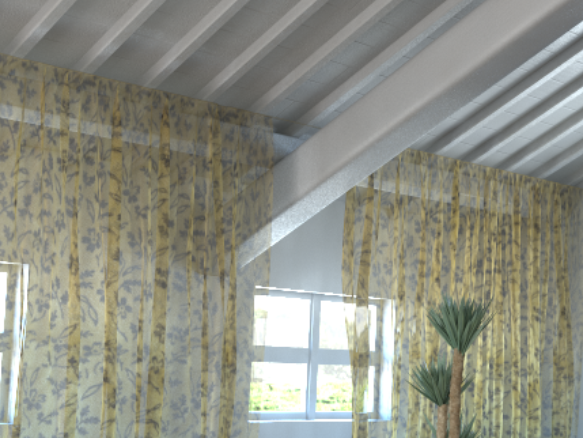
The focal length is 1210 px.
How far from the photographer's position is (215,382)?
11.6m

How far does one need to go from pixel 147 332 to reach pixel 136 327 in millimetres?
303

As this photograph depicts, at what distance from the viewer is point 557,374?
22.4 m

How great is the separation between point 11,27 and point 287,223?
231 centimetres

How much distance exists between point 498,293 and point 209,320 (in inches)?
388

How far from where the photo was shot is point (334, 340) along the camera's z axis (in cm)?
903

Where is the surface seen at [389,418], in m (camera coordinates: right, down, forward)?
(1.02, 2.08, 12.55)

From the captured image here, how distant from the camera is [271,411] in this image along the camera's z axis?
8538 mm

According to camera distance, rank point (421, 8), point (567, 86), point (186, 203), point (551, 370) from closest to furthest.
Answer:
point (421, 8)
point (567, 86)
point (186, 203)
point (551, 370)

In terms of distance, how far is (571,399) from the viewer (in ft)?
70.8

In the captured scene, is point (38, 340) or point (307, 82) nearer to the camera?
point (307, 82)

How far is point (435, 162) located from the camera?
14.7 meters

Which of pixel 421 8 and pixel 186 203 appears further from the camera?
pixel 186 203

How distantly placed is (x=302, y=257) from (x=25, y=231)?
3.16 metres

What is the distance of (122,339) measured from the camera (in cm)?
1139

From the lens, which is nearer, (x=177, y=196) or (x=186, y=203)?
(x=177, y=196)

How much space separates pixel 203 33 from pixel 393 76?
3.80 ft

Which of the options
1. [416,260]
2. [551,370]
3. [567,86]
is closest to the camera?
[567,86]

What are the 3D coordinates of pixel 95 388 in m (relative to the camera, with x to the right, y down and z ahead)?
(-1.81, 1.57, 11.07)

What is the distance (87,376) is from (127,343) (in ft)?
1.70

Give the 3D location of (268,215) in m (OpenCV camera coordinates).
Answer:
(-0.24, -0.03, 12.31)

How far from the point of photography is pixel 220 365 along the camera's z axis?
11.1m

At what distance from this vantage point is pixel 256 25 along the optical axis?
6.58 metres
